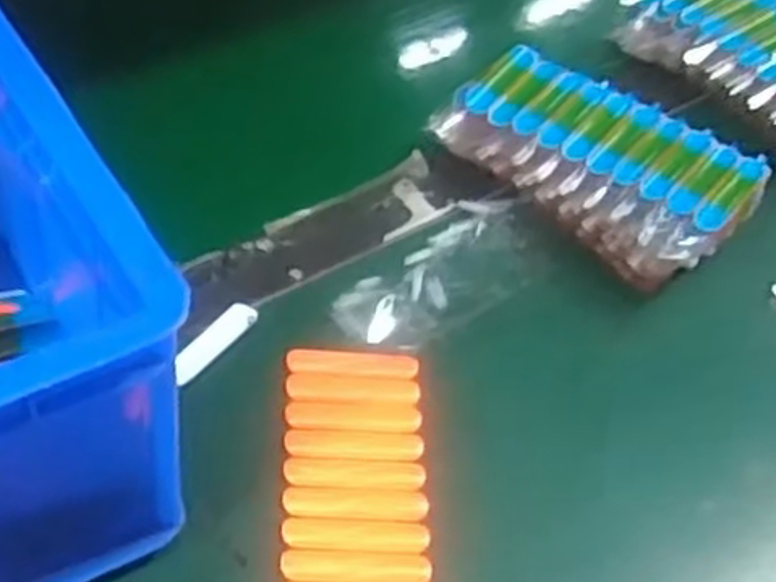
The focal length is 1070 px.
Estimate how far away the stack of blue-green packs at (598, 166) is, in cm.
58.8
